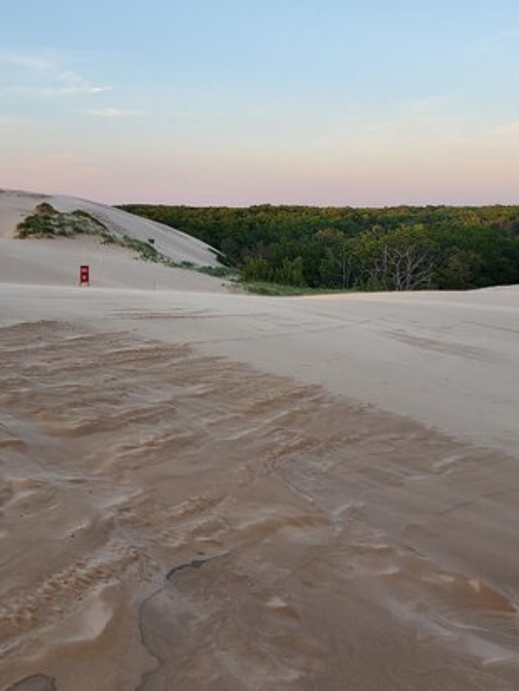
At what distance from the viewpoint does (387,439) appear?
15.5 ft

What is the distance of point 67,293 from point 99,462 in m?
7.23

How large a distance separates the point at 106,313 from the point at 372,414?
3.96 metres

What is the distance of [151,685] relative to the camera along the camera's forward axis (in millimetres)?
2230

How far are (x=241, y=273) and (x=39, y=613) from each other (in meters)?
32.8

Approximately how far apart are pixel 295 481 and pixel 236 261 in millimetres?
47316

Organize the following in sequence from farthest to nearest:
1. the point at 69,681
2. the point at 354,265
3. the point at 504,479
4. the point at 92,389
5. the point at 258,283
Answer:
the point at 354,265 > the point at 258,283 > the point at 92,389 > the point at 504,479 > the point at 69,681

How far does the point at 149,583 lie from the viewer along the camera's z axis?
279 cm

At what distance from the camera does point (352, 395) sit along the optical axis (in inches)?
222

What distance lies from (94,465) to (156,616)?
139cm

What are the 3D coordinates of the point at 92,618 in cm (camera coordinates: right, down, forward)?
(-59, 96, 252)

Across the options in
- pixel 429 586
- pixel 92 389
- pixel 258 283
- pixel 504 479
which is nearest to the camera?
pixel 429 586

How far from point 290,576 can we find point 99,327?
15.4 ft

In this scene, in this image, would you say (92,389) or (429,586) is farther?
(92,389)

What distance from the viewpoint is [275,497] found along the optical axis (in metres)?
3.67

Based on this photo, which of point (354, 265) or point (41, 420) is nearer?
point (41, 420)

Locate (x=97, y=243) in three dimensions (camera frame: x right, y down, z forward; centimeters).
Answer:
(-801, -508, 3448)

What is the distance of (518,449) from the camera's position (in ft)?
15.5

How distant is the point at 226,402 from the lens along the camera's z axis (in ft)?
16.9

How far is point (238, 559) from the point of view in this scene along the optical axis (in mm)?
3032

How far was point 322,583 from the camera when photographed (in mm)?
2886

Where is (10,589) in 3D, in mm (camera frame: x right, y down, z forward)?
(-917, 899, 2638)

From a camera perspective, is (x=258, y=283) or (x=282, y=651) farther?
(x=258, y=283)
